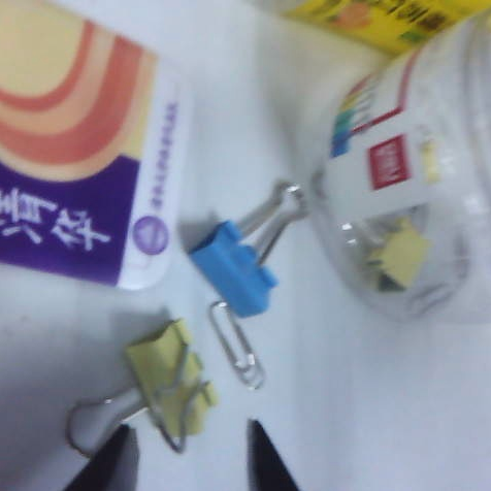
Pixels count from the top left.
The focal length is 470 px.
Estimate the sideways and vertical offset of the small blue binder clip at pixel 233,267 from the gripper's line of sight.
right by 0.007 metres, up by 0.011 metres
You're looking through the wrist camera. How would you move to aim straight at the yellow clip at pixel 400,258?
right by 0.060 metres, up by 0.005 metres
How far forward of the tool tip is the yellow clip at pixel 400,258, along the tool axis?
0.064 metres
